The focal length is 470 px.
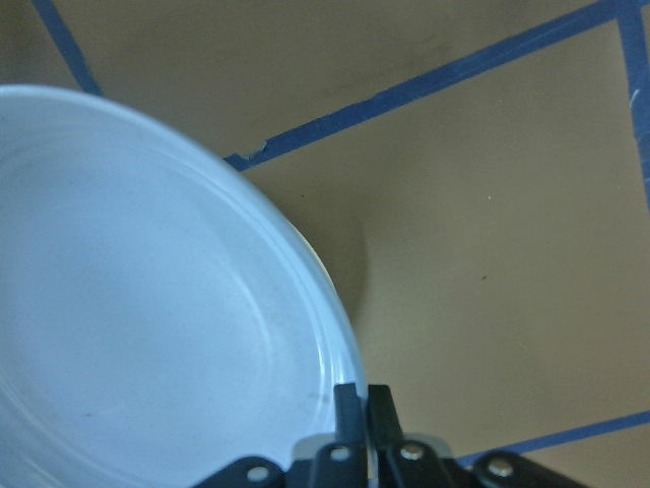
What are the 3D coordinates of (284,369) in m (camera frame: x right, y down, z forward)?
(-0.018, 0.054, 0.202)

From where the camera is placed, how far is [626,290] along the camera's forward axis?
0.849 feet

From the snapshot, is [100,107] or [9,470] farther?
[9,470]

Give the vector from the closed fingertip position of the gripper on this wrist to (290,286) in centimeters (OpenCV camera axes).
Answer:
(-2.6, -4.1, 3.1)

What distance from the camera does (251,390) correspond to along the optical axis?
213mm

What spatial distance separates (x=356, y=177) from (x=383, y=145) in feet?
0.068

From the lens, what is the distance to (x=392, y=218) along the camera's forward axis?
251 mm

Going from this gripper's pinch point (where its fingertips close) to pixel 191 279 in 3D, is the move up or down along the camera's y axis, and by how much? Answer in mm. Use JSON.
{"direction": "up", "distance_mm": 43}

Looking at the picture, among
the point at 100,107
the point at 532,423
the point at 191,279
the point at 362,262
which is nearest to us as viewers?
the point at 100,107

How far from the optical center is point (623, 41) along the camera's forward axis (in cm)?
21.1

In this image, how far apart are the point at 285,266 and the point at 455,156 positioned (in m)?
0.108

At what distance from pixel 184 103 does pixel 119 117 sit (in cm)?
8.6

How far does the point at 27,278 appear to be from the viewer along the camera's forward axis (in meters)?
0.196

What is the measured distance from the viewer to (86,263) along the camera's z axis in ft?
0.645

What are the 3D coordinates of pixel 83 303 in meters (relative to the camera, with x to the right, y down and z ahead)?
(-0.106, 0.026, 0.206)

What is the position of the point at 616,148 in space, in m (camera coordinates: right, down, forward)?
(0.141, -0.046, 0.229)

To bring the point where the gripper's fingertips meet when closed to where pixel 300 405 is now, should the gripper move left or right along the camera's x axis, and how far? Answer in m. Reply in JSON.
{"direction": "left", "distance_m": 0.023}

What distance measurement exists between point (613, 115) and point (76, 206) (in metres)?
0.241

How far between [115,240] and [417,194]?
0.477ft

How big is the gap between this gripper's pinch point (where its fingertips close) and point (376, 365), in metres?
0.132

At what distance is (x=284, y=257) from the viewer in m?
0.186

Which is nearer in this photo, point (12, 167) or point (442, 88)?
point (12, 167)

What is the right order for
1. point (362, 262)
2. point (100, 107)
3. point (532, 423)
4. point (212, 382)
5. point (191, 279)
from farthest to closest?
point (532, 423) > point (362, 262) > point (212, 382) > point (191, 279) > point (100, 107)

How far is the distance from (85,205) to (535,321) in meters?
0.237

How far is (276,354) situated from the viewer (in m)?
0.203

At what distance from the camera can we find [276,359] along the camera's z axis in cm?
20.4

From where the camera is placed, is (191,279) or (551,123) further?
(551,123)
